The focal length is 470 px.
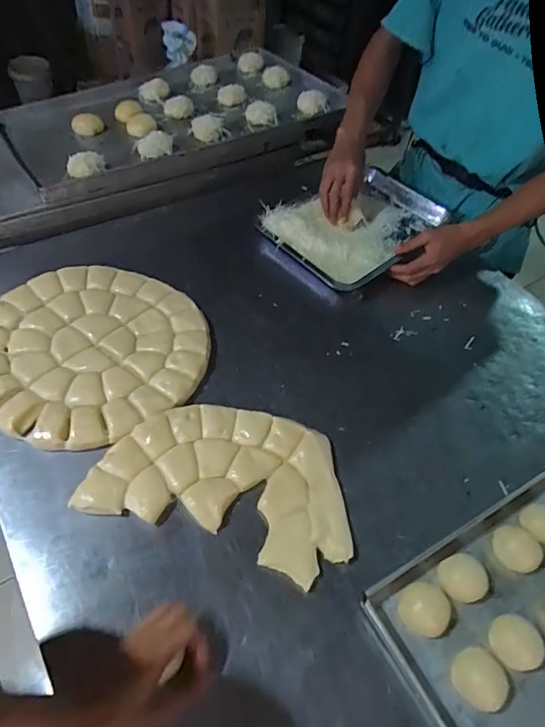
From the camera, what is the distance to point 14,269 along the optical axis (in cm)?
81.3

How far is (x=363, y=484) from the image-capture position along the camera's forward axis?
59.5cm

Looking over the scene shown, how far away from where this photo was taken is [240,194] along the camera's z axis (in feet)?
3.22

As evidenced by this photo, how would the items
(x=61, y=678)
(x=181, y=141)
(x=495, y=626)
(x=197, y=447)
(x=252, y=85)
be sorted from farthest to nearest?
(x=252, y=85) → (x=181, y=141) → (x=197, y=447) → (x=495, y=626) → (x=61, y=678)

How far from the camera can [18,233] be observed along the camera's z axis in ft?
2.58

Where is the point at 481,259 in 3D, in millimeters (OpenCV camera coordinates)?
(417, -208, 929)

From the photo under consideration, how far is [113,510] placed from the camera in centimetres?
54.3

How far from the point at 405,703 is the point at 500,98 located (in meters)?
0.88

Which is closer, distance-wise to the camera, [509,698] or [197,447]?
[509,698]

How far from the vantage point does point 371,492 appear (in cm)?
59.0

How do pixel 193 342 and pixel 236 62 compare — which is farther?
pixel 236 62

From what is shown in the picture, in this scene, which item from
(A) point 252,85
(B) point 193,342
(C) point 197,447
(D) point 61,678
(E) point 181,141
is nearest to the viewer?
(D) point 61,678

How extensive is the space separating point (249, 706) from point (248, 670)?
0.03m

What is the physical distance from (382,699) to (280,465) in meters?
0.26

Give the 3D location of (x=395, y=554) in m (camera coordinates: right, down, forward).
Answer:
(0.142, 0.221, 0.539)

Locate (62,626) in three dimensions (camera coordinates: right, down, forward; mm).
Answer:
(-215, 270, 478)

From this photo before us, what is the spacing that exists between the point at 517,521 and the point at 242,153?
0.82 m

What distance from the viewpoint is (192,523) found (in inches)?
21.54

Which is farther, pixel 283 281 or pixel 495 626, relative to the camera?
pixel 283 281

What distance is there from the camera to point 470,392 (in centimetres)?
69.5

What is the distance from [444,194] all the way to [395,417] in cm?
53.8

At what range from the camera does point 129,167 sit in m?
0.84

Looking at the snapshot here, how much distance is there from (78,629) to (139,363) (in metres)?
0.33
